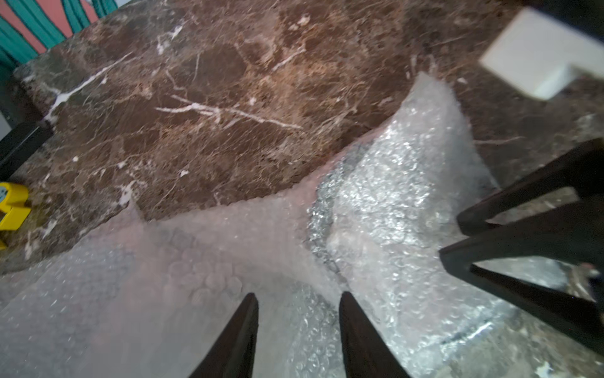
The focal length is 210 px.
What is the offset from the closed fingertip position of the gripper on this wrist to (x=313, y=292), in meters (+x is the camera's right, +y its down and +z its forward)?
(0.014, 0.036, 0.086)

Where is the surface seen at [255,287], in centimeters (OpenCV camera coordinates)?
(-3.6, 8.6, 18.7)

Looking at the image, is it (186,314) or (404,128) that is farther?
(186,314)

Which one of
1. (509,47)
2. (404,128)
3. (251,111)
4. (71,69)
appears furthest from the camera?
(71,69)

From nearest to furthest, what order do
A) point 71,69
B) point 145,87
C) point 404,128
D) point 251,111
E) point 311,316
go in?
1. point 404,128
2. point 311,316
3. point 251,111
4. point 145,87
5. point 71,69

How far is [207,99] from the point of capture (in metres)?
0.240

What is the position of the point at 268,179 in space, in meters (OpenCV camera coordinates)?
(-0.028, -0.003, 0.209)

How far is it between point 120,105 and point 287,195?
230mm

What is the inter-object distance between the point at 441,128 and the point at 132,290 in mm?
293

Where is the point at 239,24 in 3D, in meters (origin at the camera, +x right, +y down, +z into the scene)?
(-0.070, -0.181, 0.259)

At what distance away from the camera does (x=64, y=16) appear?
29.6 centimetres

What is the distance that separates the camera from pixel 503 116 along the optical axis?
195 millimetres

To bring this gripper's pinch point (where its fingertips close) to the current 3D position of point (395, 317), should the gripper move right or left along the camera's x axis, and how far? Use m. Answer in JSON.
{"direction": "right", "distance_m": 0.065}

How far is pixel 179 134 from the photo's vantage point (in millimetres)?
234

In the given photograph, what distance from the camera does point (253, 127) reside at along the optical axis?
22.5cm

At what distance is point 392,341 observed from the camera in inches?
5.43

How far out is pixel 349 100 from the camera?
0.218 m

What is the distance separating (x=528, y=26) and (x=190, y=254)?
0.253m

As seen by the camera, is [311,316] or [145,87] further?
[145,87]

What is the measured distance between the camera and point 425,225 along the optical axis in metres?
0.161

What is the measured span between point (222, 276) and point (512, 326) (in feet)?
0.764

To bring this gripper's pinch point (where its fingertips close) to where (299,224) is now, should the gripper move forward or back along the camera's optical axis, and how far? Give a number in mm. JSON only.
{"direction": "forward", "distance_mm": 91}

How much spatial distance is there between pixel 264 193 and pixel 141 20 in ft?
0.930

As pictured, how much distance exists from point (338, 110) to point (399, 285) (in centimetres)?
15.6

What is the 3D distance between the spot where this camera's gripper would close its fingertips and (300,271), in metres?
0.093

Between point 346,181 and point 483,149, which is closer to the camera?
point 346,181

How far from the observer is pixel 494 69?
9.1 cm
